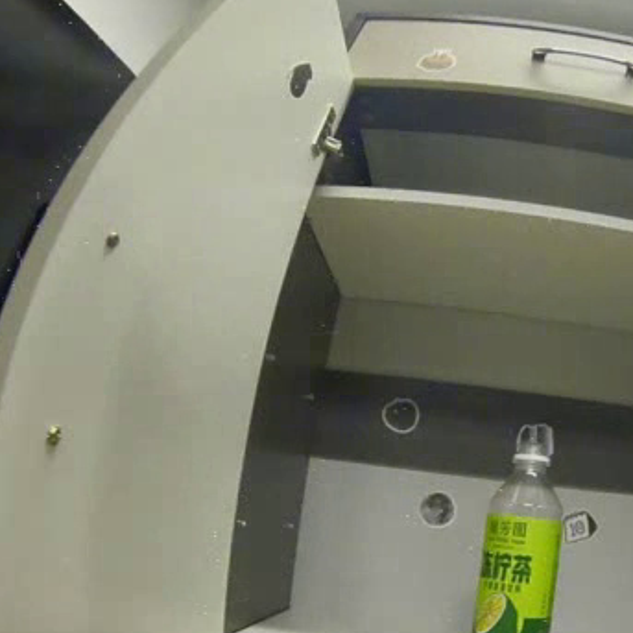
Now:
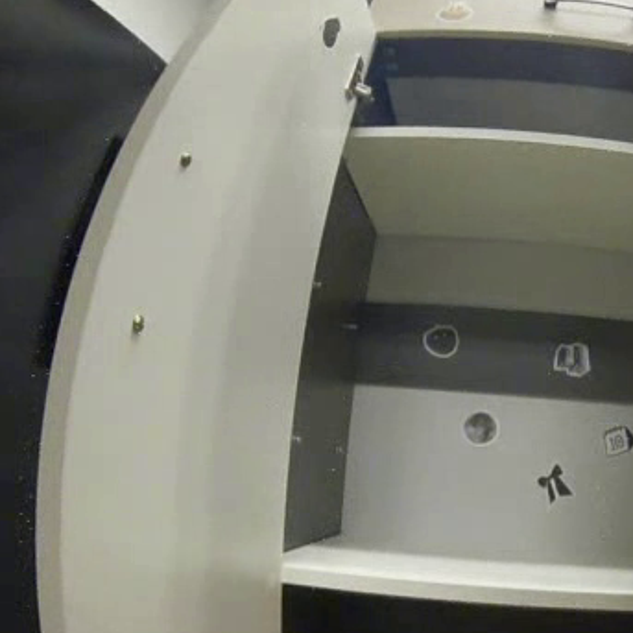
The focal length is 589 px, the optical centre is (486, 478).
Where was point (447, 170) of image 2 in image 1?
[415, 237]
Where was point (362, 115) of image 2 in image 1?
[330, 171]
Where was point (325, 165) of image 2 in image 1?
[286, 222]
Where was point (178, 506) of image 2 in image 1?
[104, 624]
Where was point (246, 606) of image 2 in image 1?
out of view
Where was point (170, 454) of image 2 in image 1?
[94, 573]
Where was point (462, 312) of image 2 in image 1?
[424, 385]
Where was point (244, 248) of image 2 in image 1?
[181, 335]
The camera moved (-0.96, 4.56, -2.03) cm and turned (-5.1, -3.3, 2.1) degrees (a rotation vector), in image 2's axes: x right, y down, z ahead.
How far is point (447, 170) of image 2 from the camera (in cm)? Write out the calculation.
In image 1: (415, 237)
Lens distortion: too large to triangulate
Depth by eye ≈ 50.9 cm
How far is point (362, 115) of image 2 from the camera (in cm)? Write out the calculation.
In image 1: (330, 171)
Lens distortion: too large to triangulate
Depth by eye ≈ 45.8 cm
